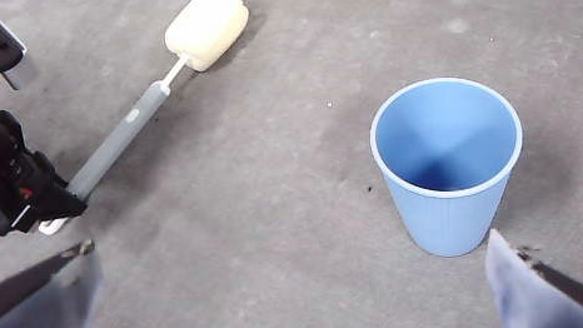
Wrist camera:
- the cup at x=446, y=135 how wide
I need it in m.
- The cup at x=446, y=135: about 0.077 meters.
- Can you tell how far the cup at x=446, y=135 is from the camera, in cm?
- 36.8 centimeters or so.
